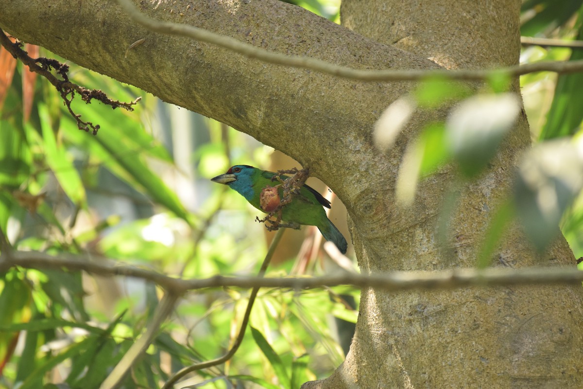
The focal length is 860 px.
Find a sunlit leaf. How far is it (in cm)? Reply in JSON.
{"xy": [60, 161], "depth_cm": 149.6}
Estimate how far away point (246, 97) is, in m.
0.945
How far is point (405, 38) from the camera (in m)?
1.041
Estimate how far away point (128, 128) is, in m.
1.549
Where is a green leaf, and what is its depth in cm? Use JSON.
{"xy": [125, 163], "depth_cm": 156.7}
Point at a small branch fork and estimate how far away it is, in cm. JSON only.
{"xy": [287, 197], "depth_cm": 107.8}
